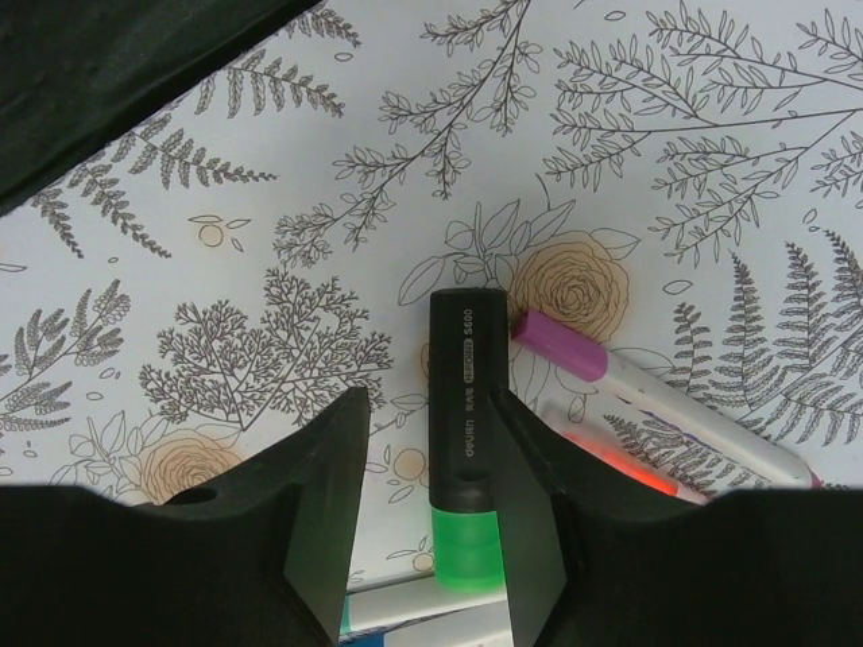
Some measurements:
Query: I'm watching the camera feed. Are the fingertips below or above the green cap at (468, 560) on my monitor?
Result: above
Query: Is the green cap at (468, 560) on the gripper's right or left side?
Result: right
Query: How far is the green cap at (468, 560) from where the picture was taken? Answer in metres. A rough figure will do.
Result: around 0.18 m
